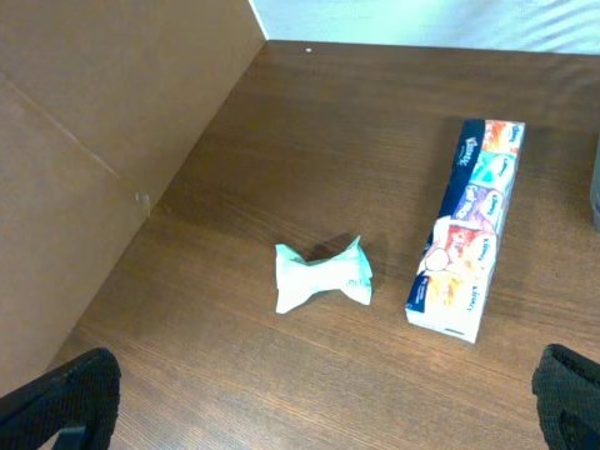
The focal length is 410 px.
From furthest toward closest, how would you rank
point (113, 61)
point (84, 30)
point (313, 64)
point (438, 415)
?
point (313, 64)
point (113, 61)
point (84, 30)
point (438, 415)

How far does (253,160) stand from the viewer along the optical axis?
26.38 inches

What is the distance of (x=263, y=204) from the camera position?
0.62 m

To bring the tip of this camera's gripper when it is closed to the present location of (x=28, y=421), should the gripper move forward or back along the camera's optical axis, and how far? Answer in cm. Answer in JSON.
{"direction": "back", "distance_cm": 2.3}

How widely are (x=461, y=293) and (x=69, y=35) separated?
550 mm

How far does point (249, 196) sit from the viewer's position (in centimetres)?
63.3

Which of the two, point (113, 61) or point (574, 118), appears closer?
point (574, 118)

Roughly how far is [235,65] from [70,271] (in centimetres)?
45.4

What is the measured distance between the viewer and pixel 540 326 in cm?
40.1

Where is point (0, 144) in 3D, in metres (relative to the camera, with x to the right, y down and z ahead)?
(-0.335, -0.091, 0.489)

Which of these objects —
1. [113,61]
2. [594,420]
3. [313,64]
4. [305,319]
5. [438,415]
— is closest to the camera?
[594,420]

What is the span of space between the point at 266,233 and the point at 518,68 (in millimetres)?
451

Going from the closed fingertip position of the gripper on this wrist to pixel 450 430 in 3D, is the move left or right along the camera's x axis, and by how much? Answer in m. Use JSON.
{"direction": "right", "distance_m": 0.140}

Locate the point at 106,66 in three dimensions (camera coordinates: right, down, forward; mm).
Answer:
(-258, -213, 571)

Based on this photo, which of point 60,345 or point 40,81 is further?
point 60,345

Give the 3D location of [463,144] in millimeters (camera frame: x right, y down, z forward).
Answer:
(200, -99, 480)

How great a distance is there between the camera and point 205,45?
0.71 metres

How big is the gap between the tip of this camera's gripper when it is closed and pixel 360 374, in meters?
0.38

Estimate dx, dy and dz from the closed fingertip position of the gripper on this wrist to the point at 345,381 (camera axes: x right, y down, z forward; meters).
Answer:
(0.042, 0.139, 0.350)

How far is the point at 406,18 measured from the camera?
2.134 feet

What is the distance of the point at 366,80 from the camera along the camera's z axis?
0.68 m

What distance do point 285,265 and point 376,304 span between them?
119 millimetres

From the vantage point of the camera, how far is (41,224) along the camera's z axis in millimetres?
548

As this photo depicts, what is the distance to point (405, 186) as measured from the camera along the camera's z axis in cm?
54.5

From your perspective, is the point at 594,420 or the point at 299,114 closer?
the point at 594,420

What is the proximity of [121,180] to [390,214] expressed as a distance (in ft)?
1.31

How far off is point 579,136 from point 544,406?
1.748ft
